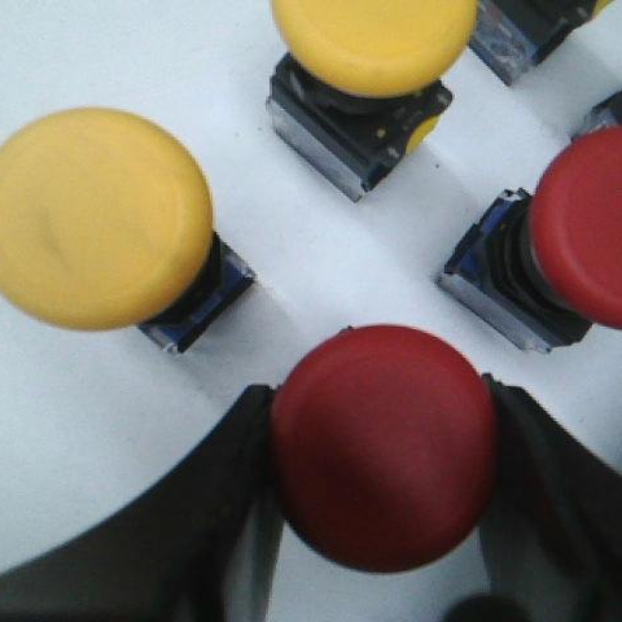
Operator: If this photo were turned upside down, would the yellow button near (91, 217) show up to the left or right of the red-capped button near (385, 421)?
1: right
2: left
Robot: 1: right
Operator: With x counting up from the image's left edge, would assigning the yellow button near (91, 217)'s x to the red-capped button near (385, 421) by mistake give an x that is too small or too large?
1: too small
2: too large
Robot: 1: too small
